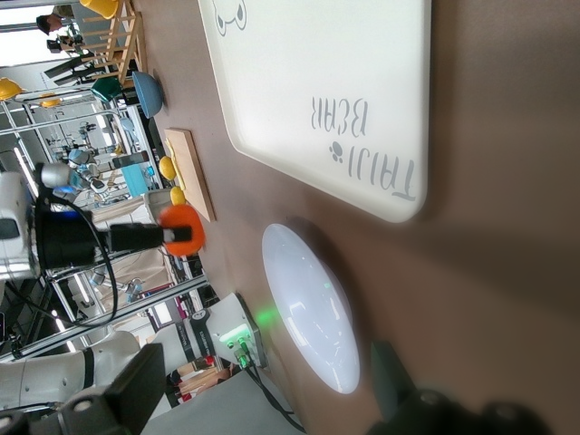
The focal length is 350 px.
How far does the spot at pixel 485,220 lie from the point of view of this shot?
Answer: 20.4 centimeters
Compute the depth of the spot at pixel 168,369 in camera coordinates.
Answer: 88.9 centimeters
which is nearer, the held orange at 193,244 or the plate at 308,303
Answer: the plate
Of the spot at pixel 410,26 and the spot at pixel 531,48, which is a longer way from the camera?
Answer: the spot at pixel 410,26
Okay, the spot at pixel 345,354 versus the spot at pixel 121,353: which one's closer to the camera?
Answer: the spot at pixel 345,354
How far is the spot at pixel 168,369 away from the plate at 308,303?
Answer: 59.2 centimeters
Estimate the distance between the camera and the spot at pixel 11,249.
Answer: 40.3 centimeters
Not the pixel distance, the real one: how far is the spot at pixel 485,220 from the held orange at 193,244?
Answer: 47.9 centimeters
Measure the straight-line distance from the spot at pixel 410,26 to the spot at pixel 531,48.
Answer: 7.0 centimeters
